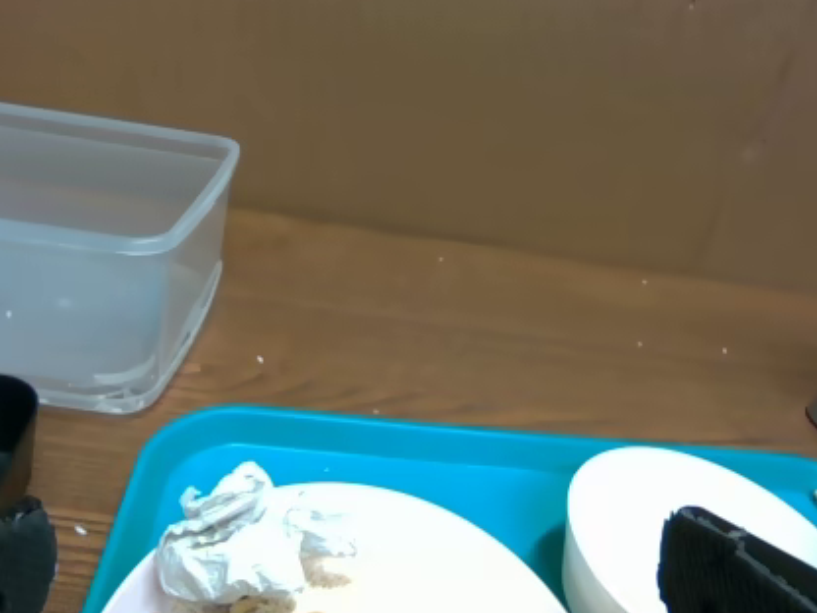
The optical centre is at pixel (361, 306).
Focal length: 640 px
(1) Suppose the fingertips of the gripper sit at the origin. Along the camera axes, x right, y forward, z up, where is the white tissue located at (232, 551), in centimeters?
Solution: [-4.6, 13.8, -5.6]
